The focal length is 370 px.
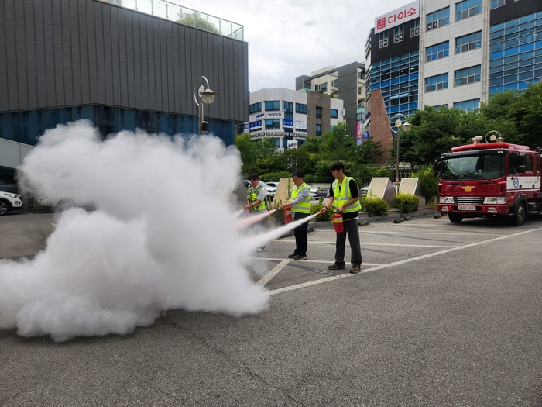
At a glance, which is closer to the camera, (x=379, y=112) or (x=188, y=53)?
(x=188, y=53)

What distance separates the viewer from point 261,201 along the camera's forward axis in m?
8.40

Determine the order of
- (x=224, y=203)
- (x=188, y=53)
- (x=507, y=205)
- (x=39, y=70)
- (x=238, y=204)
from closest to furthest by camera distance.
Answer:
(x=224, y=203), (x=238, y=204), (x=507, y=205), (x=39, y=70), (x=188, y=53)

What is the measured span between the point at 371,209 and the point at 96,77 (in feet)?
58.9

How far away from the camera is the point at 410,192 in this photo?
19.3 meters

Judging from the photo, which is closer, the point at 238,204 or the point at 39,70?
the point at 238,204

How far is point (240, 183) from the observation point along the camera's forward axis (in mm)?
6312

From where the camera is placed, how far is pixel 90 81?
21.9m

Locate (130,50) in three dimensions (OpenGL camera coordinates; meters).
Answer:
(-8.91, 9.67, -23.20)

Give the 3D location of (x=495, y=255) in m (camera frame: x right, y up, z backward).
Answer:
(4.77, -1.10, -7.76)

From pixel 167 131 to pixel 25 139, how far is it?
8.19m

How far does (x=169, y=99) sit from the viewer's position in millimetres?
24641

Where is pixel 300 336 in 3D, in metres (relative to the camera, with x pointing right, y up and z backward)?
(0.30, -1.35, -3.72)

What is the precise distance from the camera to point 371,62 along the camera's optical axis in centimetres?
5181

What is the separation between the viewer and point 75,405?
101 inches

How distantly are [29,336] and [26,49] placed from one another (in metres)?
22.4

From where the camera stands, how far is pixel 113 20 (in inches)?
887

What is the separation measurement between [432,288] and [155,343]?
3.97 meters

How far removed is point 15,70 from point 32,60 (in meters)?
1.06

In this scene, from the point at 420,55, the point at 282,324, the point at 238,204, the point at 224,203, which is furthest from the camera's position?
the point at 420,55

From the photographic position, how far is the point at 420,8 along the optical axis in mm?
44156

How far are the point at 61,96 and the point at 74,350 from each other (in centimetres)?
2202

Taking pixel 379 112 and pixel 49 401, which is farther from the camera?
pixel 379 112
